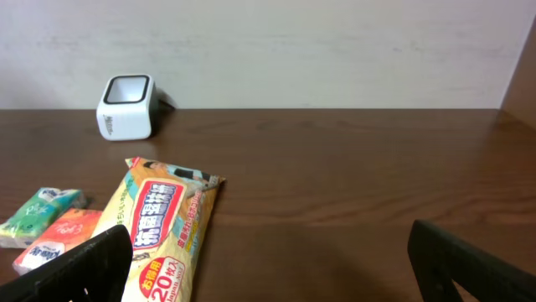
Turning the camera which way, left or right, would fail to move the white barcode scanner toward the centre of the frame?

right

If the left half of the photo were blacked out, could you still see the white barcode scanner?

no

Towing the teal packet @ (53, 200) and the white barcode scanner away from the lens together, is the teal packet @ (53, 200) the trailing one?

yes

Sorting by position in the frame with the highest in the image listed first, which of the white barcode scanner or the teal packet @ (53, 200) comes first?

the white barcode scanner

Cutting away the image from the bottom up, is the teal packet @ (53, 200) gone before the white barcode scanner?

yes

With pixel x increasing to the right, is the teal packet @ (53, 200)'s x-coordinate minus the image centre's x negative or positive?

negative

